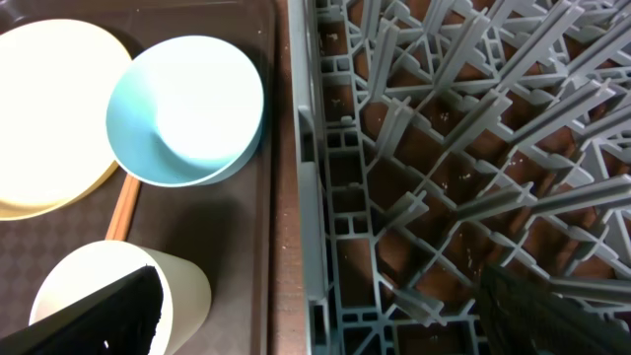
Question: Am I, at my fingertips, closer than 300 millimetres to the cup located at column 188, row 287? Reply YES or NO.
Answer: YES.

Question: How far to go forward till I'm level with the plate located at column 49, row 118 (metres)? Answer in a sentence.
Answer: The approach-axis offset between the TCP and the plate located at column 49, row 118 is 0.213 metres.

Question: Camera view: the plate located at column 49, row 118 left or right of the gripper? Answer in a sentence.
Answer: To bring the tool in line with the plate located at column 49, row 118, nudge it left.

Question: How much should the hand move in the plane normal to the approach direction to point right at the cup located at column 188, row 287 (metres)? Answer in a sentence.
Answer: In gripper coordinates, pointing the fingers straight at the cup located at column 188, row 287 calls for a shift of 0.078 metres left and 0.075 metres down.

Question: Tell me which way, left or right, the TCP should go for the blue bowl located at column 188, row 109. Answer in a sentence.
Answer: Aligning the TCP with the blue bowl located at column 188, row 109 requires a shift to the left.

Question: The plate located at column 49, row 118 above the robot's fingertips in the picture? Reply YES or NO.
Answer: YES.

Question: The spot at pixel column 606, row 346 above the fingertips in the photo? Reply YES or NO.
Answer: NO.

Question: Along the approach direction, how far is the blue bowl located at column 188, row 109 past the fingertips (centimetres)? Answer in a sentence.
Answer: The gripper's remaining advance to be level with the blue bowl located at column 188, row 109 is 20.5 centimetres.

